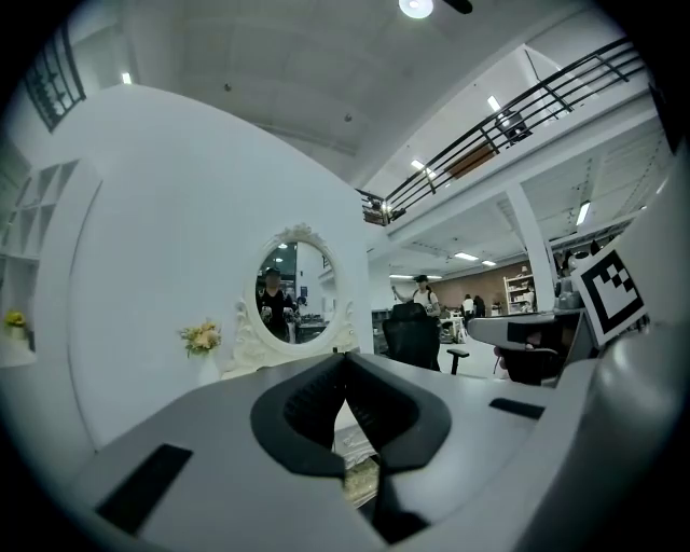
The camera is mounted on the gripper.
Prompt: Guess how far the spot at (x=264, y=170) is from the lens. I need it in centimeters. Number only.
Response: 77.1

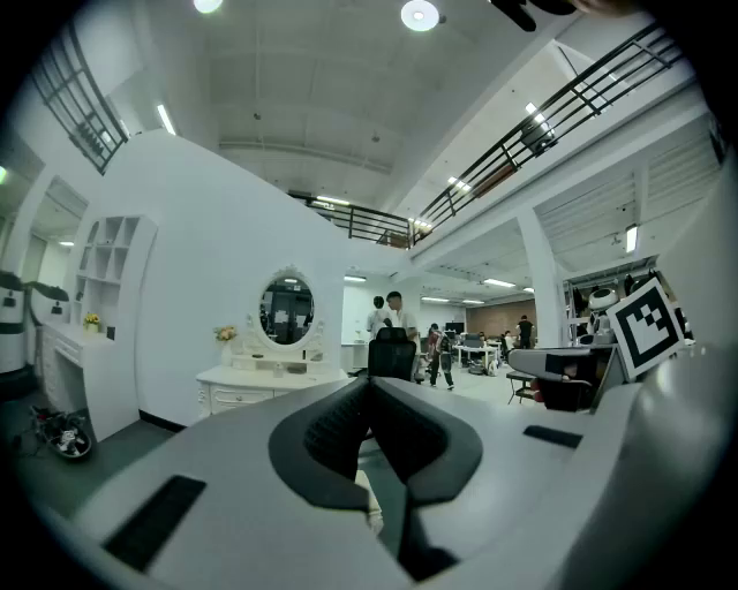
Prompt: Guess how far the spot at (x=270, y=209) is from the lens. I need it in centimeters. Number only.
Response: 148.9

